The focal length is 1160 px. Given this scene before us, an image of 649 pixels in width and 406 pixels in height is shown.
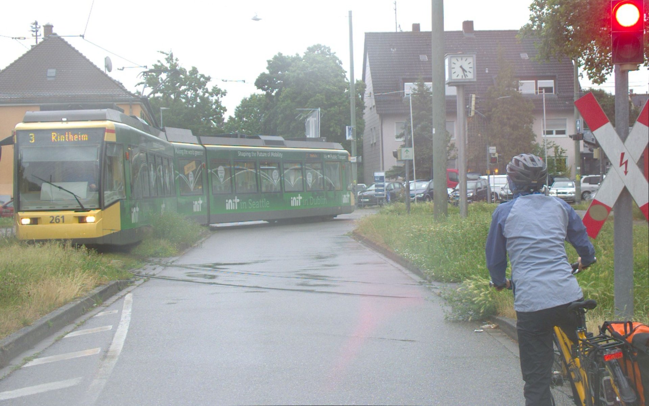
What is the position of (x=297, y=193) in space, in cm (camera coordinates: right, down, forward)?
(-96, -20, 4484)

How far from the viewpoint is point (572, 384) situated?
21.3 ft

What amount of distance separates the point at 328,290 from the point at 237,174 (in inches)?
1002

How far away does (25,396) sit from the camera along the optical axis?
8.65 meters

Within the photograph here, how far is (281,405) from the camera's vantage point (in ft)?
25.8

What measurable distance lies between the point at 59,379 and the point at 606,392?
467cm

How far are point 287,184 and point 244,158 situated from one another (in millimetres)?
3274

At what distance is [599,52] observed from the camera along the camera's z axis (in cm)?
3715

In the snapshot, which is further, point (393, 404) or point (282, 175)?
point (282, 175)

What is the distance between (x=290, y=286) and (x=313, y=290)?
43.5 inches

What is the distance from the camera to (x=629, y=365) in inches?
212

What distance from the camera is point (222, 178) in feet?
132

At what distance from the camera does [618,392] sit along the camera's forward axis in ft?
17.9

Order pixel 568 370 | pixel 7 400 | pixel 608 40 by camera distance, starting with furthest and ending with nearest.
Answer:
pixel 608 40 > pixel 7 400 > pixel 568 370

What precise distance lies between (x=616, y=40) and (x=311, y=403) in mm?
31653

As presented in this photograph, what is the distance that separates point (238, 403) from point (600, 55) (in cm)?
3099

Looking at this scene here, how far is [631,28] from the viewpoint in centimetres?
3777

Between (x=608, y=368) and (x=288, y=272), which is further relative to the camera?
(x=288, y=272)

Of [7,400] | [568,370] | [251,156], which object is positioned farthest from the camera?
[251,156]

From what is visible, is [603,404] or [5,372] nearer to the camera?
[603,404]

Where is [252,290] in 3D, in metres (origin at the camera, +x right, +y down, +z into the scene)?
(-1.00, 1.30, 16.54)

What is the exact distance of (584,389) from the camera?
226 inches

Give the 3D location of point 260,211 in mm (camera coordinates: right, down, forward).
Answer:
(-2264, 451, 42440)
